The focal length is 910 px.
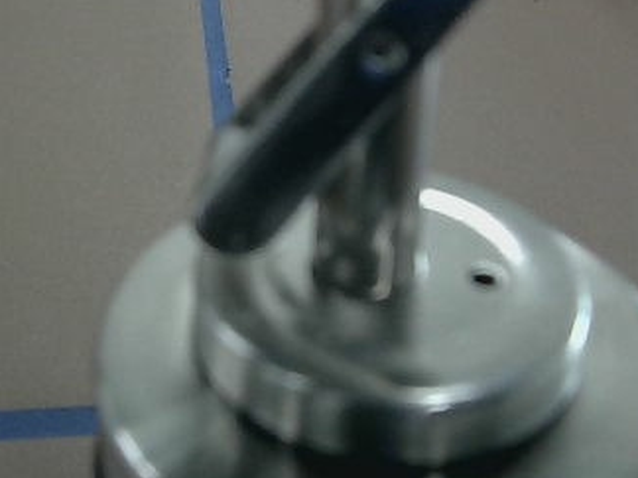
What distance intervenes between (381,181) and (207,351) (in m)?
0.039

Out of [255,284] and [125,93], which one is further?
[125,93]

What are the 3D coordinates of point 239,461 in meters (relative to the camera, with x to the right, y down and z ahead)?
(-0.012, 0.034, 0.141)

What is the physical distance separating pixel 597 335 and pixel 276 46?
0.293 meters

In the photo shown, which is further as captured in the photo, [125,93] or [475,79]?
[475,79]

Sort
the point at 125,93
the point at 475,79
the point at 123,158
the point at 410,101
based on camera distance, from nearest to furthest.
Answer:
the point at 410,101 < the point at 123,158 < the point at 125,93 < the point at 475,79

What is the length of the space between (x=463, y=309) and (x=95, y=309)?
183mm

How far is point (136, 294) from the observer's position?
16.6 cm

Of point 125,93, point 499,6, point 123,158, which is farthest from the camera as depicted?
point 499,6

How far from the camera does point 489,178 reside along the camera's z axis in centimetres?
37.6

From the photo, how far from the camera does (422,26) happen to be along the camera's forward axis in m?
0.124

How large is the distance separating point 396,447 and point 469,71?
31.7 cm

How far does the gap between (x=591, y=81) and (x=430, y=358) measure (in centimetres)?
32.9

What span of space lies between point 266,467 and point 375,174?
0.047m

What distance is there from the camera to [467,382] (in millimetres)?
137

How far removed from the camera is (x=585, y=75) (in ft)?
1.439

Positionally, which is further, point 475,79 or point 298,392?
point 475,79

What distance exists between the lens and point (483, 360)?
0.141 m

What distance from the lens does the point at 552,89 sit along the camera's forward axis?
16.83 inches

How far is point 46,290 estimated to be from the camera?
0.306 m

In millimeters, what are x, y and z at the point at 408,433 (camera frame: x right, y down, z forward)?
(13, 28, 136)

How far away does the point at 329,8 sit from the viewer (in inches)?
5.17

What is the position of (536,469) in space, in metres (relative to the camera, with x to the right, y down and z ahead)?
(0.032, 0.034, 0.143)
